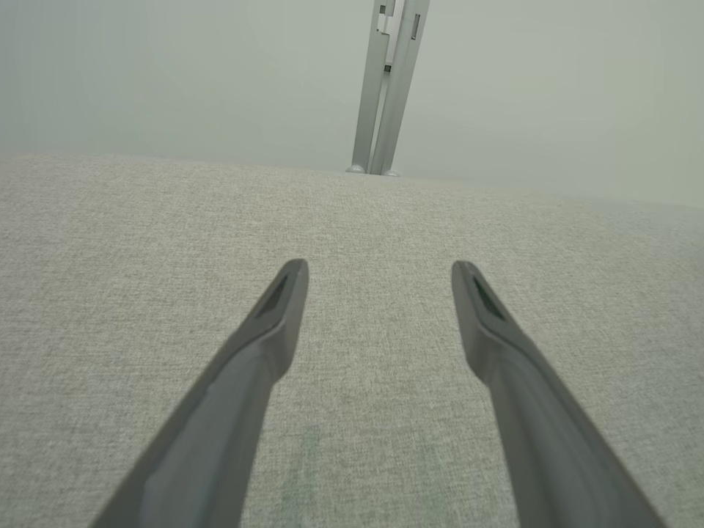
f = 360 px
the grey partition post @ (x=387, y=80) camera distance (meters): 0.59
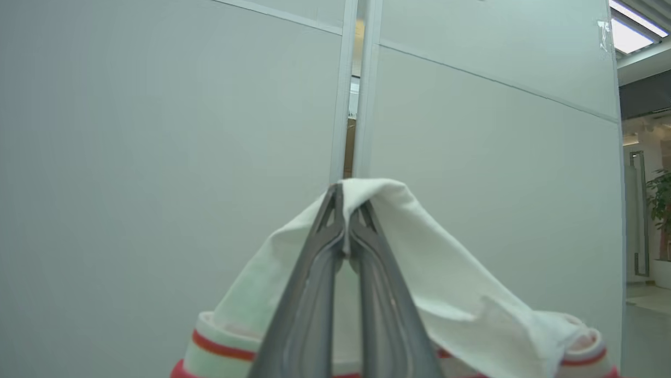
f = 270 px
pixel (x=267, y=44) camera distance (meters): 0.52
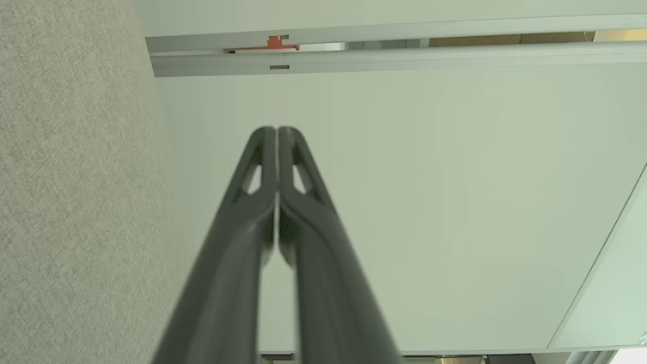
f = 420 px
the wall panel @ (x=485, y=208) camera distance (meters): 0.98
